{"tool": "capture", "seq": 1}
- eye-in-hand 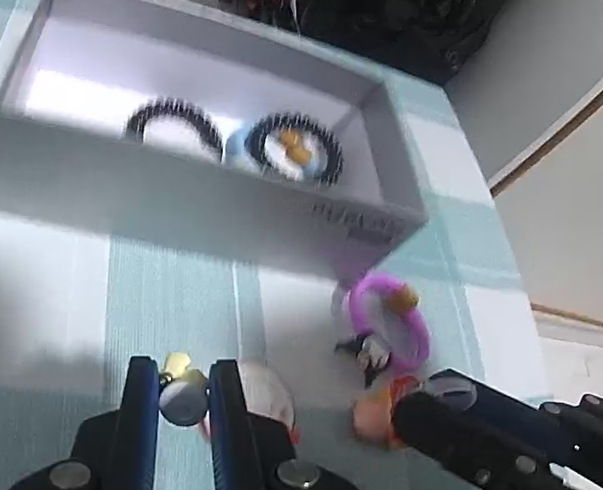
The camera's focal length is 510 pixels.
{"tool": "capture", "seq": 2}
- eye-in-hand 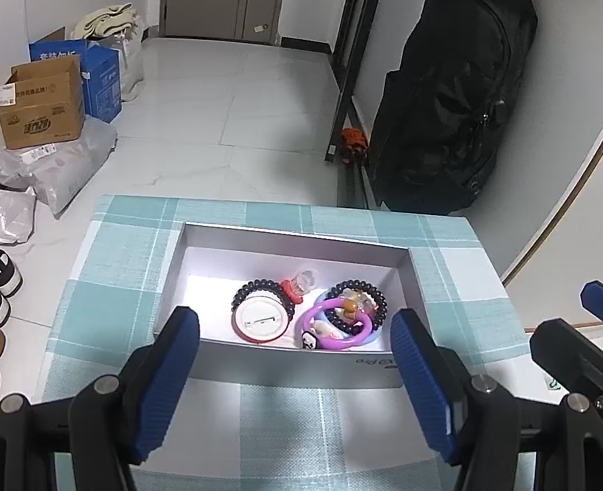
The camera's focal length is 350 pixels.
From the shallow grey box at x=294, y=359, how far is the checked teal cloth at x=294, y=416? 5.5 cm
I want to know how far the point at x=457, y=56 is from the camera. 41.3 cm
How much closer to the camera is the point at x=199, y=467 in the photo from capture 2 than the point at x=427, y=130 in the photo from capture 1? 20.4 cm
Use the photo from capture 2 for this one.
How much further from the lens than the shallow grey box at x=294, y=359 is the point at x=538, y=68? 19.3 cm
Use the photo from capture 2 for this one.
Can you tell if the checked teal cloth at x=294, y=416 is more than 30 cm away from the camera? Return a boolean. false
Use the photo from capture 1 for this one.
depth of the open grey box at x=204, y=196 19.2 cm
